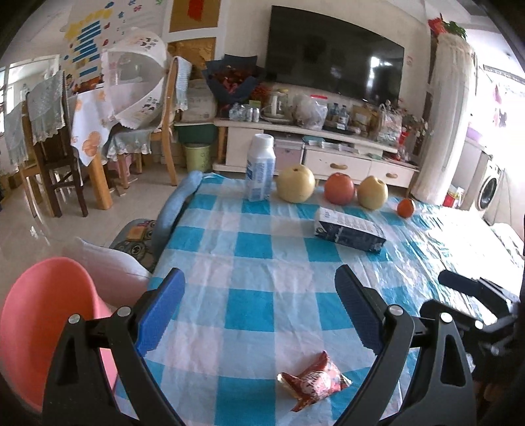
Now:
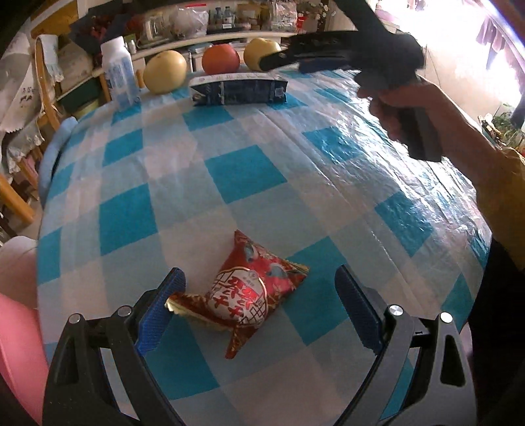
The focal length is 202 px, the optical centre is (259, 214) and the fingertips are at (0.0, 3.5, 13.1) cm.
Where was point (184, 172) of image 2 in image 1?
[300, 296]
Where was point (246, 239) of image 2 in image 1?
[329, 357]
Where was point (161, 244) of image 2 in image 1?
[274, 341]
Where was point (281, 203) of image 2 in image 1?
[352, 340]
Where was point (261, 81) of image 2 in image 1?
[368, 235]
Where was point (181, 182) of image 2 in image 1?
[297, 303]
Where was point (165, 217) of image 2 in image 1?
[281, 324]
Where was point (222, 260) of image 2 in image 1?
[310, 364]
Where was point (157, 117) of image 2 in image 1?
[284, 231]
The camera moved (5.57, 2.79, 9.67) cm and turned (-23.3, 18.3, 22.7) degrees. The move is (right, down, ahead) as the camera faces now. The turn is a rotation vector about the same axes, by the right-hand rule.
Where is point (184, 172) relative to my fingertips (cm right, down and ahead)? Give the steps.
Same point in image 1: (300, 296)
Lens distortion: too large to triangulate
Depth ≈ 16.8 cm
Right of the camera ≈ -6.7 cm
Down from the camera ≈ -3.7 cm
Offset = (right, down, depth) - fingertips = (-6.7, -3.7, 16.8) - (0.0, 3.5, 13.1) = (-6.7, -7.2, 3.7) cm
Between the fingers? no
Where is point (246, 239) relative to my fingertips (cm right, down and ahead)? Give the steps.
Same point in image 1: (329, 357)
Lens distortion: too large to triangulate
Depth ≈ 12.1 cm
Right of the camera = (x - centre x) · depth / focal length = (246 - 259) · 12.1 / 202 = -0.8 cm
Down from the camera = (y - centre y) · depth / focal length = (239 - 214) · 12.1 / 202 = 1.5 cm
Offset = (right, down, depth) - fingertips = (-0.8, 1.5, 12.1) - (0.0, 3.5, 13.1) = (-0.8, -2.0, -1.0) cm
Between the fingers? no
